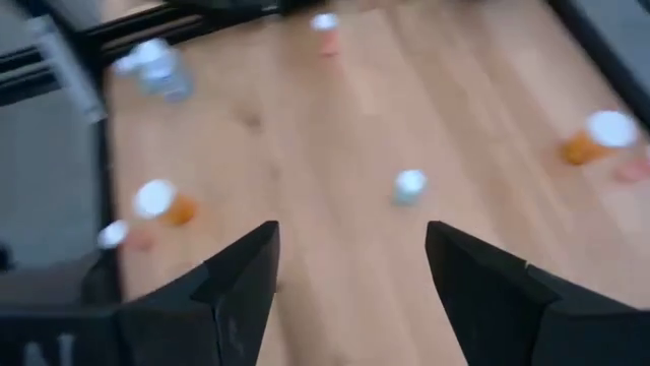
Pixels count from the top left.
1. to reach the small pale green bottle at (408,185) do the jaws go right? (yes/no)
yes
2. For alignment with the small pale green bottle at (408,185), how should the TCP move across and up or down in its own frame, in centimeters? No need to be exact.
8 right, 8 down
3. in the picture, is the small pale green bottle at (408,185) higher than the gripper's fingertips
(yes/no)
yes
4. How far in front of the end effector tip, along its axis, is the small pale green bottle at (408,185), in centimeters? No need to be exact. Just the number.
25
